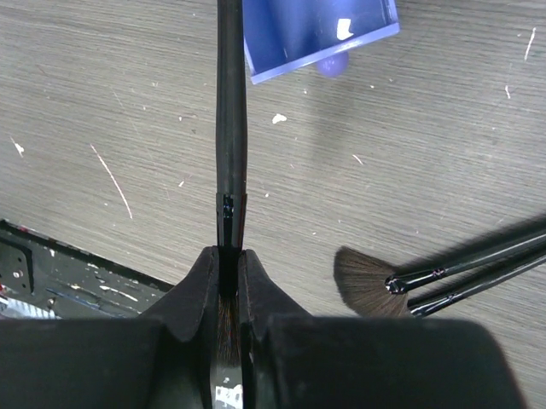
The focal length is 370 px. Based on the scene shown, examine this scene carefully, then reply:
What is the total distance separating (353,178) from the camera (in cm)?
28.1

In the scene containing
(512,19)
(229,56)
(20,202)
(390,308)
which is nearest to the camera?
(229,56)

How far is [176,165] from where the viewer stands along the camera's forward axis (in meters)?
0.316

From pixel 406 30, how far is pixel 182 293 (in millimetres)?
221

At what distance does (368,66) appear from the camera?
24.9 cm

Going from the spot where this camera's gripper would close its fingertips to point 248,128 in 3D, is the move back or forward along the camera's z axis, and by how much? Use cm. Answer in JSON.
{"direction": "forward", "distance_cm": 13.8}

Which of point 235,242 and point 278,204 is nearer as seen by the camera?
point 235,242

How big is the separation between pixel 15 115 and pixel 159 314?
14.61 inches

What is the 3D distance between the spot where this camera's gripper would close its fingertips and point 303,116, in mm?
155

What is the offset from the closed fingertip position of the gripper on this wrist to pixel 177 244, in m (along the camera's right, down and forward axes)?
(-0.074, 0.018, 0.202)

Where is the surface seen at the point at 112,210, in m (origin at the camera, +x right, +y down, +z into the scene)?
(-0.161, 0.006, 0.356)

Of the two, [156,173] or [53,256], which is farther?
[53,256]

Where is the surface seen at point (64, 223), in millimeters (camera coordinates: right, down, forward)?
(-228, 21, 382)

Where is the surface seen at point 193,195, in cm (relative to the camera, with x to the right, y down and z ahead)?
(-7.1, -0.8, 32.3)

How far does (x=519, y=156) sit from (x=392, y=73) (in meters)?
0.096

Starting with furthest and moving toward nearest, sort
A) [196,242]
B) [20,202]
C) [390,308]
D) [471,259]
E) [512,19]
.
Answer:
[20,202] > [196,242] > [390,308] > [471,259] > [512,19]

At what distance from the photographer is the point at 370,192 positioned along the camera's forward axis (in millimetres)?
282

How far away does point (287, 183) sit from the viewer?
11.65 inches

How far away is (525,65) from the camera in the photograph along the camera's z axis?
0.229 m

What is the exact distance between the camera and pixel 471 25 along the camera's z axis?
228 mm

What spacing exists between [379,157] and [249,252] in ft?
0.555

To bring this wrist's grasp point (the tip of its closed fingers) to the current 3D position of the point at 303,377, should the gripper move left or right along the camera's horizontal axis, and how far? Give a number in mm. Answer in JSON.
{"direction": "right", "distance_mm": 21}

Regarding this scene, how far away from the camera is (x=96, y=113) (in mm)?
317

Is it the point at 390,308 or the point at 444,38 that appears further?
the point at 390,308

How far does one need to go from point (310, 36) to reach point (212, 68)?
0.247 ft

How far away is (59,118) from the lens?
330 millimetres

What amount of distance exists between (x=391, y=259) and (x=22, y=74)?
365 millimetres
